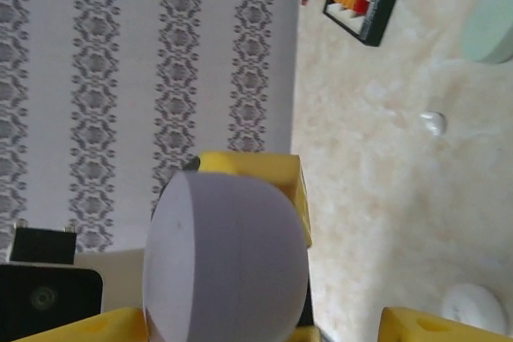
Scanning the image from right to left, would you reach the tiny whitish earbud at (x=432, y=121) after or before the gripper?
before
Would the tiny whitish earbud at (x=432, y=121) have to move rightward in the picture to reach its centre?
no
Which way does the mint-green case at (x=503, y=5) travel if it's shoved outward, away from the photo's middle, right or left?
right
If a printed copy of the photo were rotated by 180 degrees once, where would the white case at (x=474, y=309) be, right or left?
left
Poking the white case at (x=474, y=309) so it moves away from the image's vertical centre line: right or left side?
left
